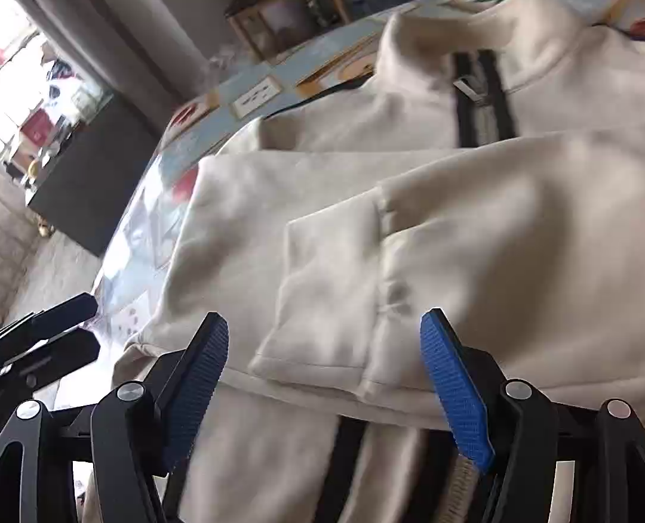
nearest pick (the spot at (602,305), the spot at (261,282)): spot at (602,305)
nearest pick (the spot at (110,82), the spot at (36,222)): spot at (110,82)
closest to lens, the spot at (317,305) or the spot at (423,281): spot at (423,281)
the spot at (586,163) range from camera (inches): 6.4
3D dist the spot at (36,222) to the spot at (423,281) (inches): 101.6
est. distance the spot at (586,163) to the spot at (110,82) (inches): 63.0
